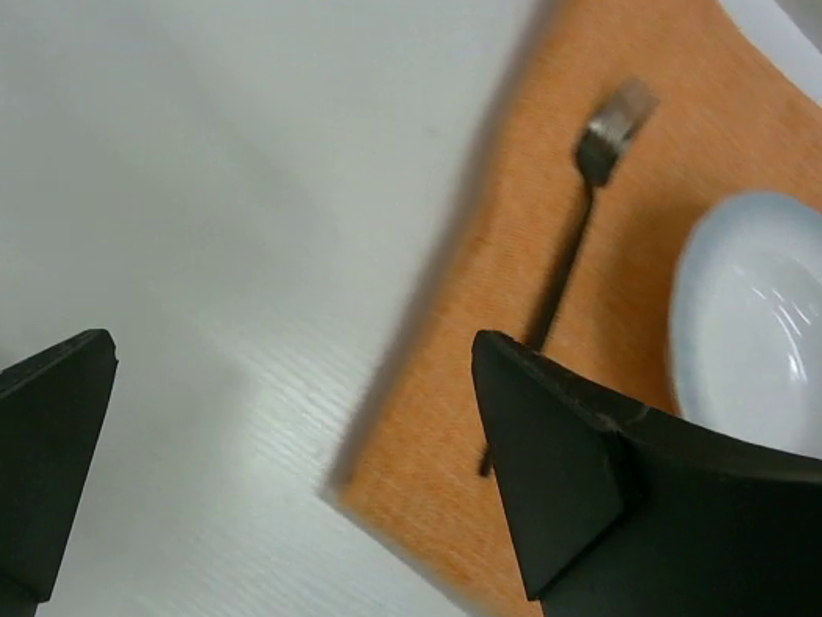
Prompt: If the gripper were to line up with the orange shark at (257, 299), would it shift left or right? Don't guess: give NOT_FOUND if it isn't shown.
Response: NOT_FOUND

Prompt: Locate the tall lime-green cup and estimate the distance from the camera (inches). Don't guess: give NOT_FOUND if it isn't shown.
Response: NOT_FOUND

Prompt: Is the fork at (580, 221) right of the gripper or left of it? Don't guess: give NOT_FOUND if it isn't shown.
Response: right

